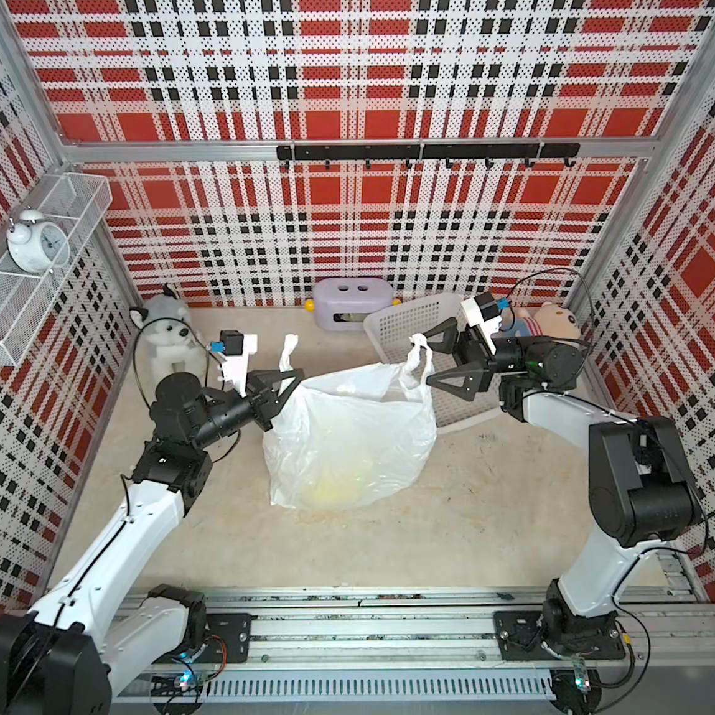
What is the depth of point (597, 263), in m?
1.12
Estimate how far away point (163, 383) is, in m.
0.58
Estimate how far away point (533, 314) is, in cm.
114.1
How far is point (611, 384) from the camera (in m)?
1.12
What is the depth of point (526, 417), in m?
0.71
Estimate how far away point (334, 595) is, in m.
0.81
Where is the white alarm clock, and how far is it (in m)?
(35, 244), 0.709 m
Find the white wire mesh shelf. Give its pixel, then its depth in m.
(40, 254), 0.712 m
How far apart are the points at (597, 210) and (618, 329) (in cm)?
28.3
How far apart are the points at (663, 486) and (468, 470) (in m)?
0.48
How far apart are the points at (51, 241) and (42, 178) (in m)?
0.22
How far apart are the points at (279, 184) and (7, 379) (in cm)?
64.0
